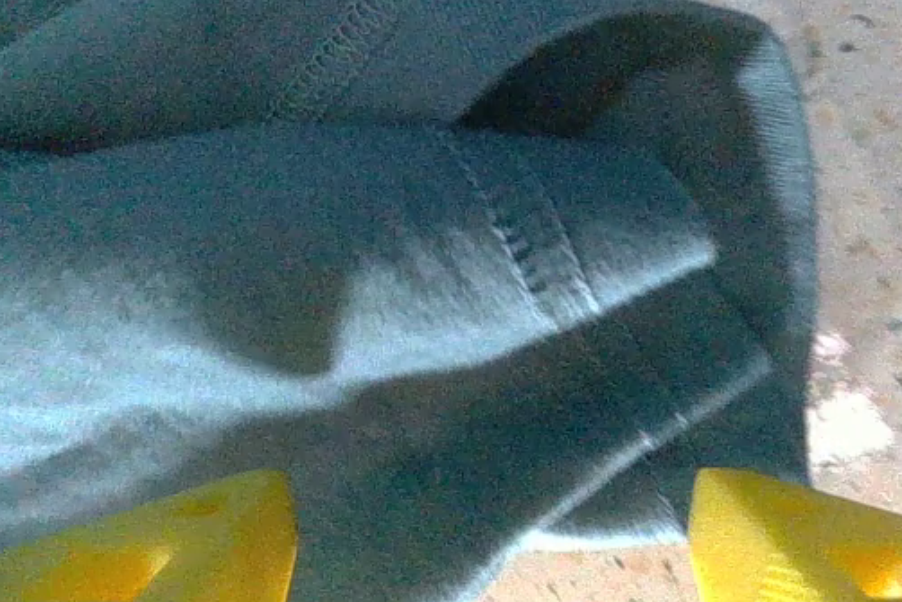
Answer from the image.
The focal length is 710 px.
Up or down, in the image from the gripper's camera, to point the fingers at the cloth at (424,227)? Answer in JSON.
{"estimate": "up"}
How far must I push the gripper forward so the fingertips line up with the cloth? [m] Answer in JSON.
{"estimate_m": 0.010}
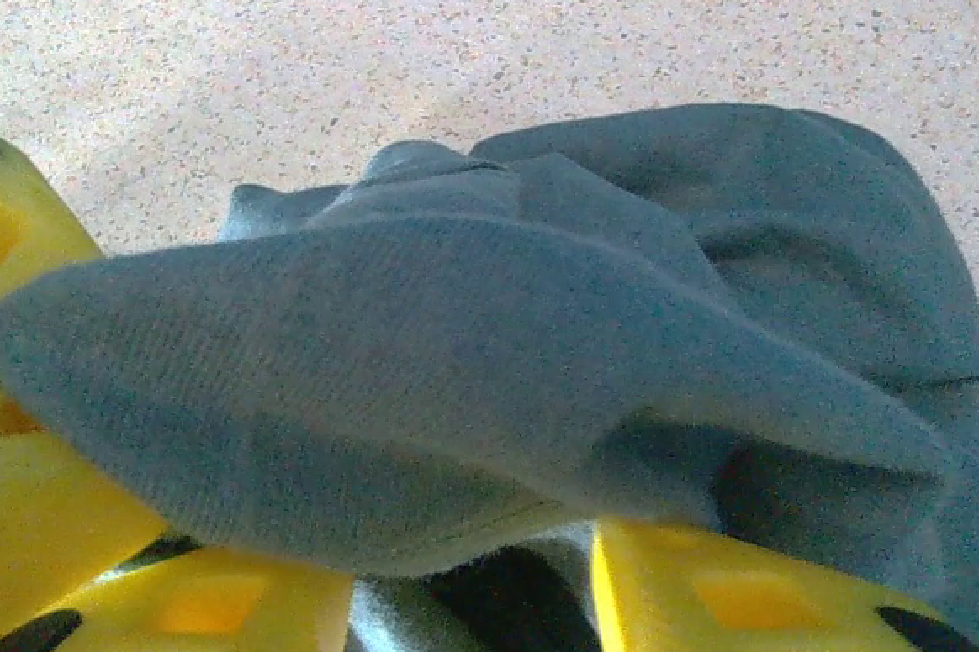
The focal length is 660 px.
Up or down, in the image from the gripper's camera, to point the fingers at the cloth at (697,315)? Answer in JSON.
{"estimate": "up"}
